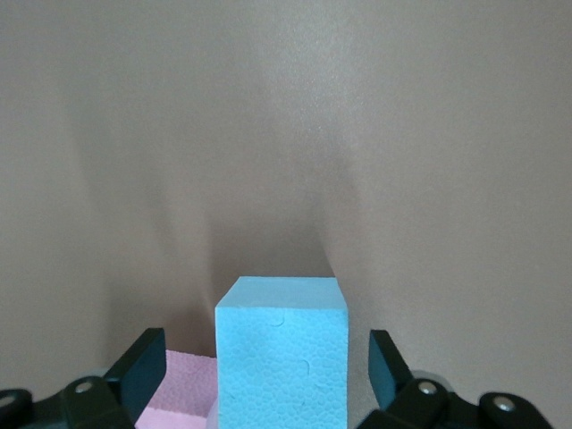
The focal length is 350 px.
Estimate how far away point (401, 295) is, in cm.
21.0
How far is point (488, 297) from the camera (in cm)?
20.7
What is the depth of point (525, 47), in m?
0.194
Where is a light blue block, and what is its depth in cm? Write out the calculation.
Location: (281, 325)
Opposite edges: (217, 353), (347, 353)
Span in pixels = 347 - 217 = 130 px
Real span: about 5.8 cm
Depth = focal length * real span / span in pixels = 350 * 5.8 / 130 = 15.6 cm
